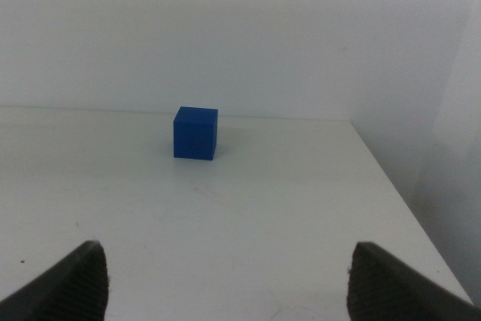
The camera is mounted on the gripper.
From the tips of the fingers, how far is it to the blue cube? (Unit: mm) A rough figure will do. Digits only. -> 377
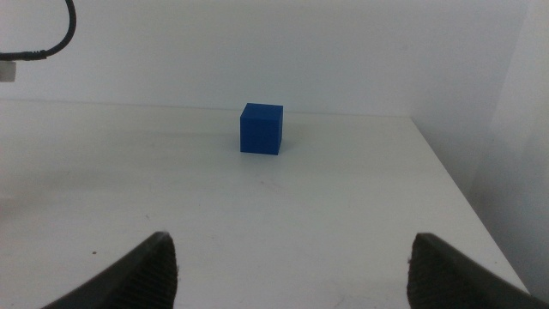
From the tips of the fingers, how far is it to the blue cube? (Unit: mm) A rough figure will do. Digits only. -> 377
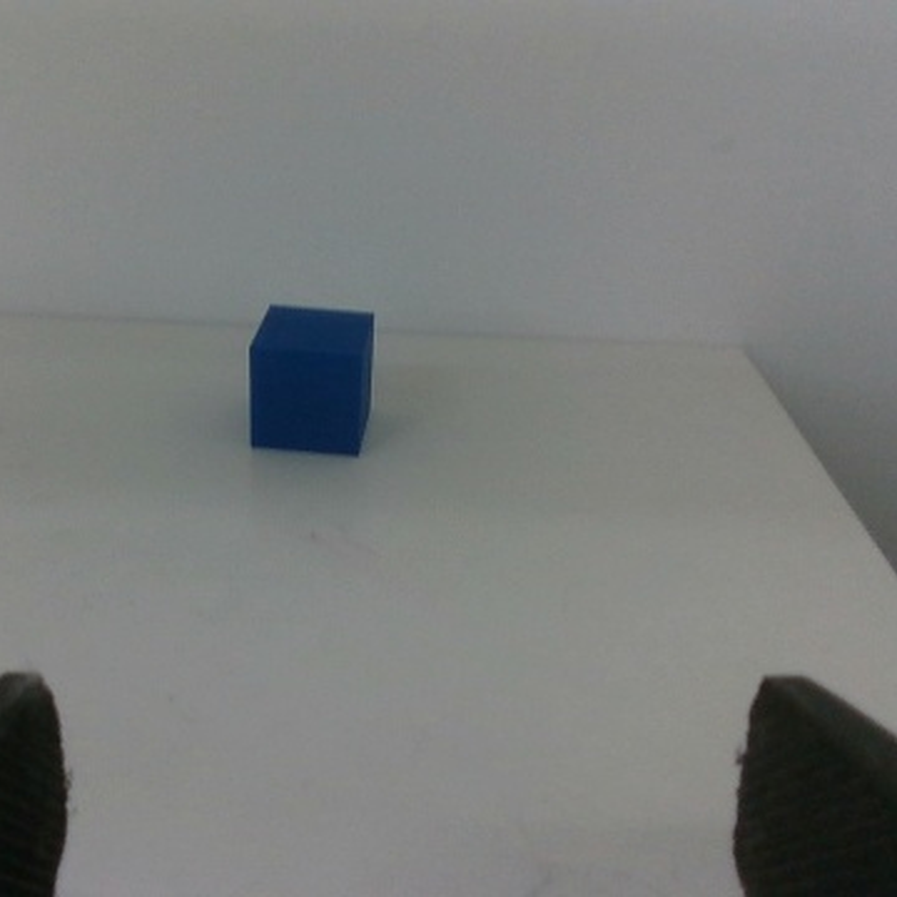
From the tips of the fingers, how far is it to the blue cube? (Unit: mm) A rough figure will do. Digits only. -> 375
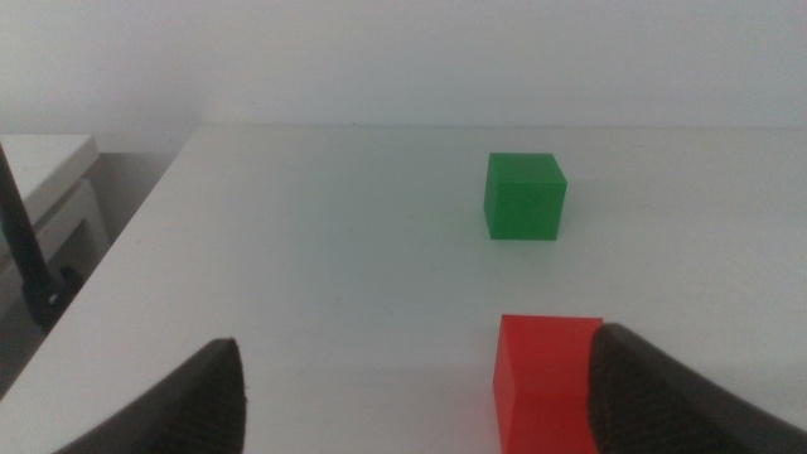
From the tips of the fingers, how far is it to the red cube at pixel [542, 380]? (Unit: mm) A rough figure will do. Digits only. -> 144
